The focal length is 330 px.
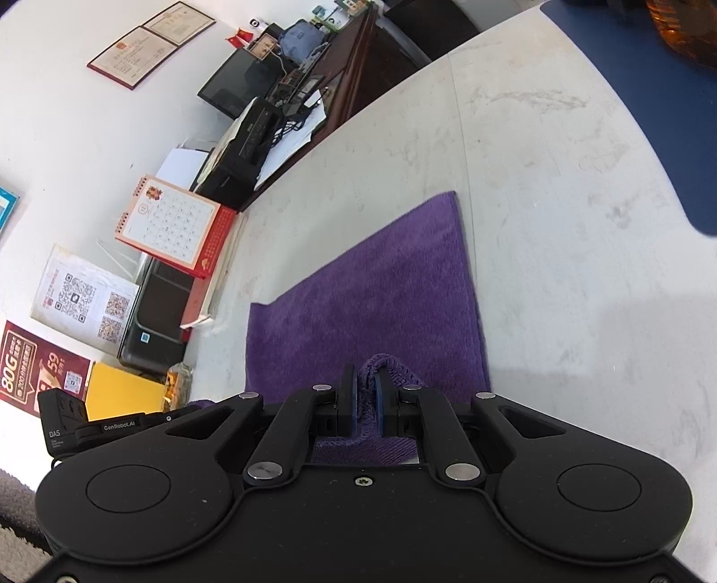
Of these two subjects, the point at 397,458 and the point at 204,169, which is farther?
the point at 204,169

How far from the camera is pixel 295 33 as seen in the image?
1.293 metres

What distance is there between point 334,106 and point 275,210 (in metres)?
0.334

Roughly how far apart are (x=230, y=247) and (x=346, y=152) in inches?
14.51

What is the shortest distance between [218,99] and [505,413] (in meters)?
1.526

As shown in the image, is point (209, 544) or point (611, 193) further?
point (611, 193)

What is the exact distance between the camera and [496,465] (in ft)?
0.222

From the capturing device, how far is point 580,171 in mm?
187

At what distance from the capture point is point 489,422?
7.5 cm

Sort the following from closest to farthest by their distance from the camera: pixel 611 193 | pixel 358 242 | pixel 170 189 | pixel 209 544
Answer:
pixel 209 544 < pixel 611 193 < pixel 358 242 < pixel 170 189

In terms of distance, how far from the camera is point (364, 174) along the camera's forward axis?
403 millimetres

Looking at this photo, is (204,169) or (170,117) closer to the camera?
(204,169)

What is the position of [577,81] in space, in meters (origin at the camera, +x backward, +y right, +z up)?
(-0.205, 0.187, 0.189)

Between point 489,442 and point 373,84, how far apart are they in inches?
44.14

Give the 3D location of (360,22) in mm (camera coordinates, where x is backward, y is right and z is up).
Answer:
(-1061, -20, 1148)

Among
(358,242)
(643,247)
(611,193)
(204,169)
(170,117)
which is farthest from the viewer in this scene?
(170,117)

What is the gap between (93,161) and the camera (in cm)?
85.2

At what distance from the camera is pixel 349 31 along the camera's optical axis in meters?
1.107

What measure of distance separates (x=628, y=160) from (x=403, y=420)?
0.717 ft

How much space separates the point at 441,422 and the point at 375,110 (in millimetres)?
505

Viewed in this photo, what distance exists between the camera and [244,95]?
4.155ft

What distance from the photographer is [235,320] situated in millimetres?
550

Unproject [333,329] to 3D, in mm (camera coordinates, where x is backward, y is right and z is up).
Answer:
(-318, -30, -32)
